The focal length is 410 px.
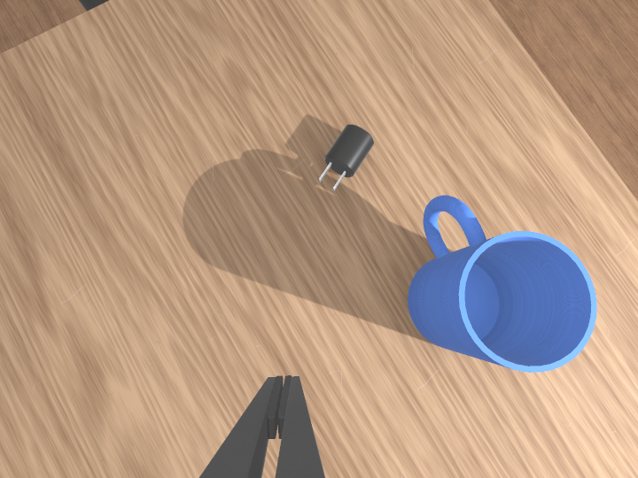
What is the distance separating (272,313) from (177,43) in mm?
235

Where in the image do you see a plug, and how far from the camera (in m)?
[348,152], 0.302 m

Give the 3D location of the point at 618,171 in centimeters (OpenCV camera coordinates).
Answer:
(90.7, -20.6, 124.4)

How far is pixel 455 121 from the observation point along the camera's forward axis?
33.7 cm

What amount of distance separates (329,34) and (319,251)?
0.185m

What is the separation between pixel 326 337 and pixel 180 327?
0.108 m

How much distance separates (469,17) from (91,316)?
0.390 m

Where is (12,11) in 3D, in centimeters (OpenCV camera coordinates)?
(-94.0, -70.1, 125.9)

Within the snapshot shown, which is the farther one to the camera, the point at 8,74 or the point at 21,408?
the point at 8,74

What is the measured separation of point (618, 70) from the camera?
129.9 cm

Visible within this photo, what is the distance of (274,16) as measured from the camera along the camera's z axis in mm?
346

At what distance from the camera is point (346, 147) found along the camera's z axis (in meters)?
0.302

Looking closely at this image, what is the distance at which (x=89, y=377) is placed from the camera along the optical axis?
0.295m

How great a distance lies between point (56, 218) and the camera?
312 millimetres

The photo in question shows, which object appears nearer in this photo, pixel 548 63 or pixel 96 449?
pixel 96 449

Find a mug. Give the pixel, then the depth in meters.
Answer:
(503, 295), 0.302 meters

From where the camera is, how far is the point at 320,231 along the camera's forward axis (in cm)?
31.8

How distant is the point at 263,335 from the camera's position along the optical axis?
0.304 metres
